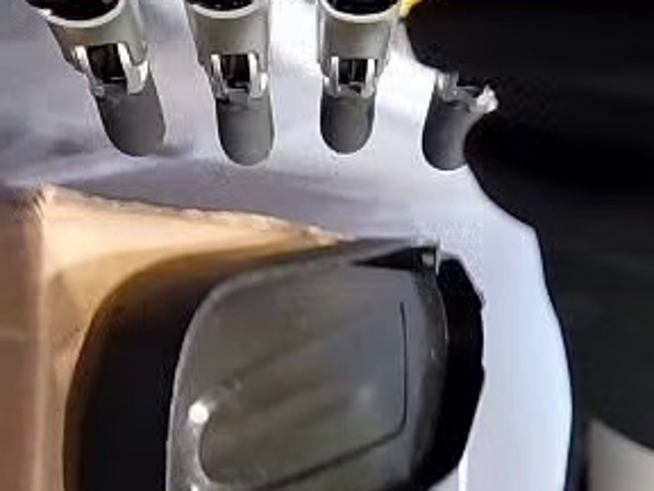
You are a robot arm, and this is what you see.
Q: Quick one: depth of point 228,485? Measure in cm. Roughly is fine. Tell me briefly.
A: The camera is separated from point 228,485 by 27 cm.
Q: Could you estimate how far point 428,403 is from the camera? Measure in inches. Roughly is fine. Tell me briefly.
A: The distance from the camera to point 428,403 is 16 in.
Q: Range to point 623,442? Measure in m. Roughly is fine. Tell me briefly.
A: The camera sees point 623,442 at a depth of 0.07 m.
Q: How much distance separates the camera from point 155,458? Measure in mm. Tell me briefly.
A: Looking through the camera, point 155,458 is about 186 mm away.
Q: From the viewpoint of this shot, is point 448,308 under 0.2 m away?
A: No.
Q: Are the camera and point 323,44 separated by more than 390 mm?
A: No.
